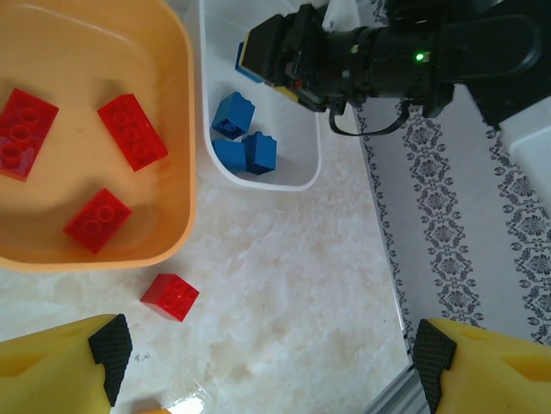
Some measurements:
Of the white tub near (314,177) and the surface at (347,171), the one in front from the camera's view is the white tub near (314,177).
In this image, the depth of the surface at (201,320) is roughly 0.357m.
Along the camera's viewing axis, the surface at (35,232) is 0.270m out.
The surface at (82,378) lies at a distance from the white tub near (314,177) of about 0.356m.
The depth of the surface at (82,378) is 0.072m.
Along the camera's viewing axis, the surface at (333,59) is 0.286m out.
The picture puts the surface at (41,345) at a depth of 0.072m.
